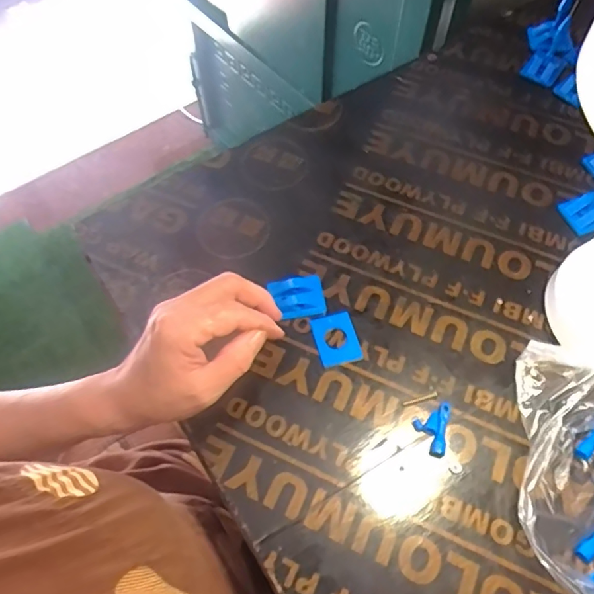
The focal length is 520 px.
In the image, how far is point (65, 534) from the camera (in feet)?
0.812

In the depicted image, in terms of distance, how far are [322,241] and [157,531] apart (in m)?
0.261

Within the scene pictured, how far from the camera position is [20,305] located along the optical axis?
1325 mm

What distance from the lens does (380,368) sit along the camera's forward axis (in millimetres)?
397

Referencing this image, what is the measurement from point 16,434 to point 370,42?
793mm

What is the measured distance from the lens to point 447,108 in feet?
1.747

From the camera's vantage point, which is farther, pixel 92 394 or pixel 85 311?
pixel 85 311

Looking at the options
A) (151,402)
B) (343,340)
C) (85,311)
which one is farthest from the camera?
(85,311)

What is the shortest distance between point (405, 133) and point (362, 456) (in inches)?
12.80

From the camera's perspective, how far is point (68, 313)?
1.331 m

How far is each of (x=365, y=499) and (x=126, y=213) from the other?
12.49 inches

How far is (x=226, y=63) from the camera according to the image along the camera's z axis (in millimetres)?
1402

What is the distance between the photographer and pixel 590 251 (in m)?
0.414

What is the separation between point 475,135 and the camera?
51.1cm

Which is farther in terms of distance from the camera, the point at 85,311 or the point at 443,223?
the point at 85,311

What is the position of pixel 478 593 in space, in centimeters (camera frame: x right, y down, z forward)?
(11.5, 18.8, 32.6)

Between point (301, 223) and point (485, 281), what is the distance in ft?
0.544

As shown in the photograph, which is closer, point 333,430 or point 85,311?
point 333,430

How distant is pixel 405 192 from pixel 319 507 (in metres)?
0.286

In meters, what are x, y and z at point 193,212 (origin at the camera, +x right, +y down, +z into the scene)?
(-0.094, -0.077, 0.468)

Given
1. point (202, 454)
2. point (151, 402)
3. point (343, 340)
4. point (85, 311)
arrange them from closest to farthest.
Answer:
point (151, 402) → point (202, 454) → point (343, 340) → point (85, 311)

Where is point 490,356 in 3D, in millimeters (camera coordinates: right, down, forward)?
(150, 47, 401)

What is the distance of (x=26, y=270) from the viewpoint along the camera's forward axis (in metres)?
1.373
